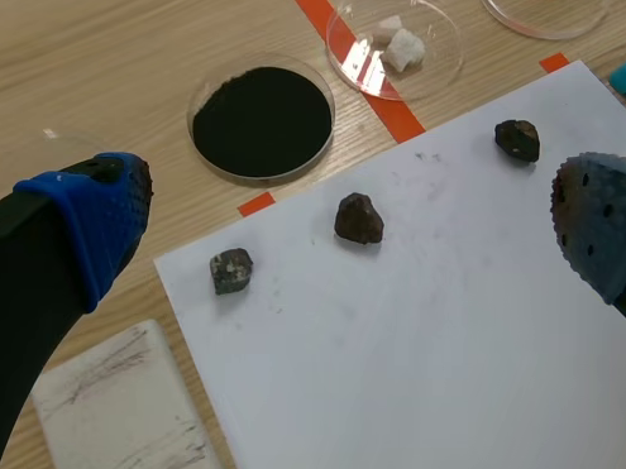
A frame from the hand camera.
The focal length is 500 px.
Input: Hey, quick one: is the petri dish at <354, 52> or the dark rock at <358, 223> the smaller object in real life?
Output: the dark rock
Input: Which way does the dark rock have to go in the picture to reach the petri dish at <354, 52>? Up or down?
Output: up
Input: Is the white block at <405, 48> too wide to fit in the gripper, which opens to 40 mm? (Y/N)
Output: N
